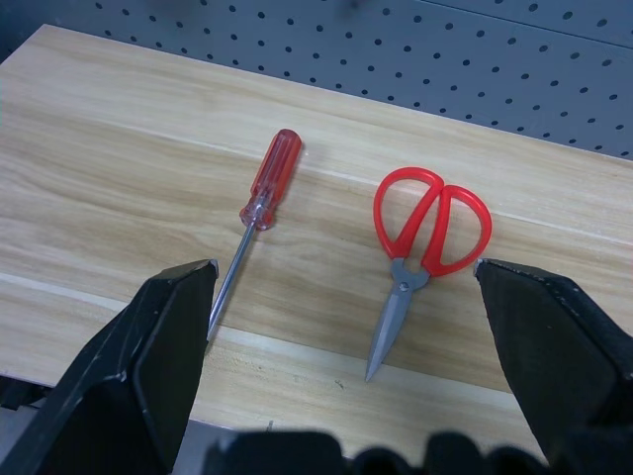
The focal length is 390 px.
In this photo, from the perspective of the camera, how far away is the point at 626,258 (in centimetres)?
29.1

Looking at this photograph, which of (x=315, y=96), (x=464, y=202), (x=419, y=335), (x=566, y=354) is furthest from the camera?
(x=315, y=96)

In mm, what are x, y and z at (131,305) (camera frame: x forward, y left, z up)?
(72, 34, -12)

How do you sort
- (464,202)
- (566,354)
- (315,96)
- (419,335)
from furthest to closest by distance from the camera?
(315,96)
(464,202)
(419,335)
(566,354)

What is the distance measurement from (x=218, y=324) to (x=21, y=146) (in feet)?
0.70

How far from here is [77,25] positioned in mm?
371

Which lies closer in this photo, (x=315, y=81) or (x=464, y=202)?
(x=464, y=202)

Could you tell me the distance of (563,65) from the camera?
294mm

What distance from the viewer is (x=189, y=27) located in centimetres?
34.5

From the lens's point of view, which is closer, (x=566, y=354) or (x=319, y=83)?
(x=566, y=354)

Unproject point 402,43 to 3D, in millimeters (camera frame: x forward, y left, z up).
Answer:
(313, -70, 157)

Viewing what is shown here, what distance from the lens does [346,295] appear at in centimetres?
25.8

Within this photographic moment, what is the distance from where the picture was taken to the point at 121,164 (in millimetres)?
294

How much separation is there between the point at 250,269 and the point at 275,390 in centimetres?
7.9

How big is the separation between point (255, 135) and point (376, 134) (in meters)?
0.10

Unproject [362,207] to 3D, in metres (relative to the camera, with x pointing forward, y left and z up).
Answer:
(0.293, -0.035, 0.023)

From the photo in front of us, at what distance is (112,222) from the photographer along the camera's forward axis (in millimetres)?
268

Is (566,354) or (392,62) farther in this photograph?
(392,62)

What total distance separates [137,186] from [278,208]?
10.4cm

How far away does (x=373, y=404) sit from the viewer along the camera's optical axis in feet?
0.73

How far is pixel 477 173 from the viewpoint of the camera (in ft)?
1.07

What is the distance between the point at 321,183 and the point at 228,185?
0.230 ft

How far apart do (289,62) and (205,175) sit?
0.14m
